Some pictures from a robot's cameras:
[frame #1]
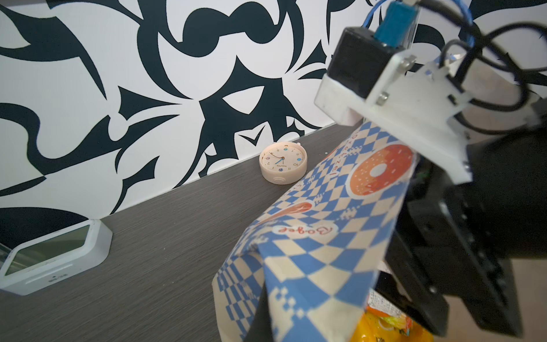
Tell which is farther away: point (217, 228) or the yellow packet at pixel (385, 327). Point (217, 228).
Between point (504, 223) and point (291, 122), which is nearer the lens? Point (504, 223).
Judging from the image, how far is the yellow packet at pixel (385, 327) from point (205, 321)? 24.0 cm.
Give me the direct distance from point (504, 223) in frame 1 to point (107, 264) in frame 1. 52.8 cm.
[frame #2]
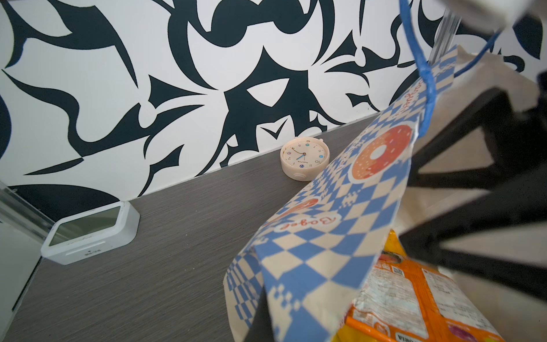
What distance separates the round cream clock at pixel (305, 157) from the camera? 48.2 cm.
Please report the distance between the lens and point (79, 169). 44.6 cm.
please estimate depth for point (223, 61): 43.0 cm.
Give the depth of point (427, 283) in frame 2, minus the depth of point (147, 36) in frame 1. -17.1 cm.
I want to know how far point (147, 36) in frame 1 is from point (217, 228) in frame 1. 37.6 cm.
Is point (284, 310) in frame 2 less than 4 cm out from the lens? No.
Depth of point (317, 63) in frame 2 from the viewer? 51.0 cm.
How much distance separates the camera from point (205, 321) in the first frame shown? 29.5 cm.
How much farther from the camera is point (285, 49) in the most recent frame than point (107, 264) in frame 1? 8.2 cm.
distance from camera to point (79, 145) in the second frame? 42.1 cm.
